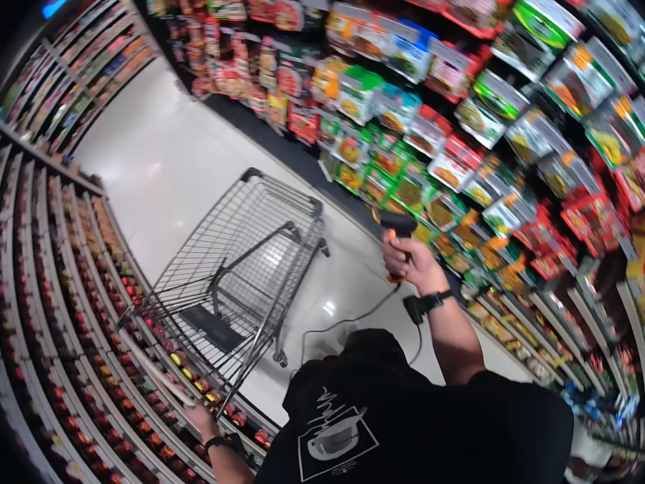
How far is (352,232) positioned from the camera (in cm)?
168.6

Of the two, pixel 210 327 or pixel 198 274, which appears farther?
pixel 198 274

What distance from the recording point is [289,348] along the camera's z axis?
1520 millimetres

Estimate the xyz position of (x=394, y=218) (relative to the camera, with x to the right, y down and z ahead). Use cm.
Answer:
(14.0, -4.6, 46.8)

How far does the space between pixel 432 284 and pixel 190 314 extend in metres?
0.879

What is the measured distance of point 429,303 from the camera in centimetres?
49.2

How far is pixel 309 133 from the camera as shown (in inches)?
45.57

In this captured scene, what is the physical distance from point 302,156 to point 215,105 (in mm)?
1060

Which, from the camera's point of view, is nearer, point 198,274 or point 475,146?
point 475,146

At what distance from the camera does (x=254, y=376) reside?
1468mm

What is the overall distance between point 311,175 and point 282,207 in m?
0.527

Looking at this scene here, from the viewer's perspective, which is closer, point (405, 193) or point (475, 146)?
point (475, 146)

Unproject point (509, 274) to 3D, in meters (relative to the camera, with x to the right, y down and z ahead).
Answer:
(0.794, 0.139, 0.831)

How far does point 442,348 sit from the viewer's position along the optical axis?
44.8 centimetres

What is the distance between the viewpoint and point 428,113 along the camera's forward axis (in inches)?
24.09

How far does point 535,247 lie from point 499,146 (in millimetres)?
388

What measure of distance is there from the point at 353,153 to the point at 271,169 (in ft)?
2.832

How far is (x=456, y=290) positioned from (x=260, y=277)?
46.57 inches

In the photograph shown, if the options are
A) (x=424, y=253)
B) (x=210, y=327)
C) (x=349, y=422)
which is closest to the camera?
(x=349, y=422)

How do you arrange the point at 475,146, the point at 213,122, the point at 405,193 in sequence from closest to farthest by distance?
the point at 475,146
the point at 405,193
the point at 213,122

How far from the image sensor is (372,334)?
855 millimetres

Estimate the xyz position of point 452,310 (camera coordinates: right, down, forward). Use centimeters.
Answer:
(27.1, 14.4, 45.4)

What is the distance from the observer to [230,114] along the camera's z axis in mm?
1767
